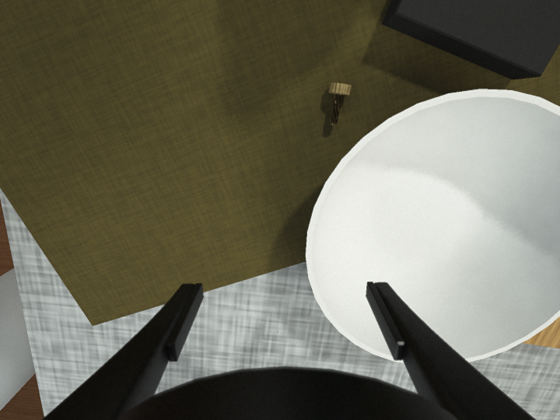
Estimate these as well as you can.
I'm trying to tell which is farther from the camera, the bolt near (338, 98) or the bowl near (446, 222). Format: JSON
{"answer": "bowl"}
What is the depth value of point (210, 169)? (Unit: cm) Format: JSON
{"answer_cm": 18.6}
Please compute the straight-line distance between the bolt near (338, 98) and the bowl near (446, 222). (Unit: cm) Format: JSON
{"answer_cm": 10.5}
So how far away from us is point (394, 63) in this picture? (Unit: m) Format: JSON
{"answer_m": 0.166}
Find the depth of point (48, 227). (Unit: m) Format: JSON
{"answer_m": 0.200}
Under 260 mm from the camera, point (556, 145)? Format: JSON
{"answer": true}
